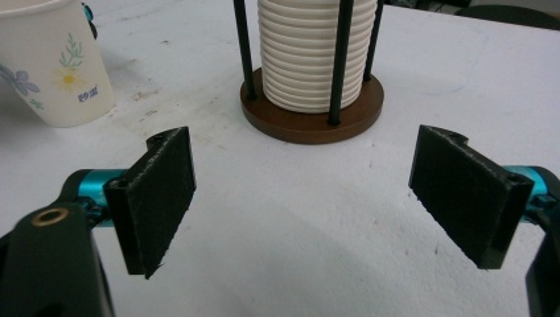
Of point (275, 110) and point (466, 271), which sits deeper in the scene? -> point (275, 110)
Estimate the distance between the camera and point (279, 130). (Unit: cm) Leave out the unit. -> 18.5
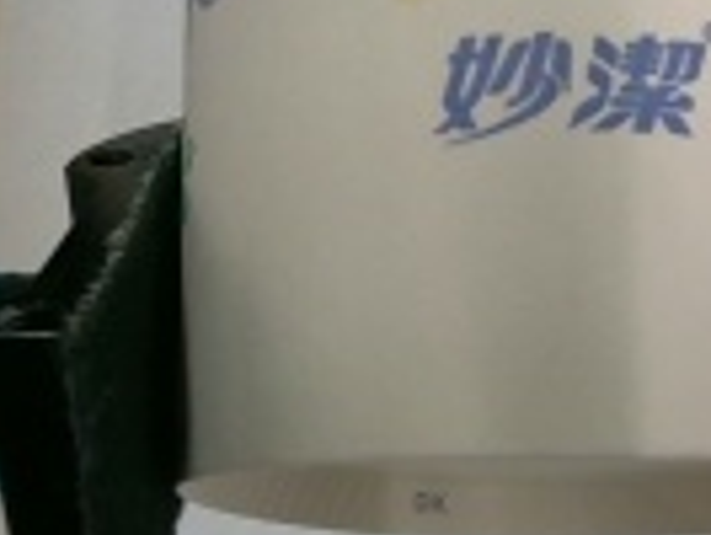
Estimate the distance between the camera and point (344, 109). (Unit: cm) Leave out the unit. -> 7.9
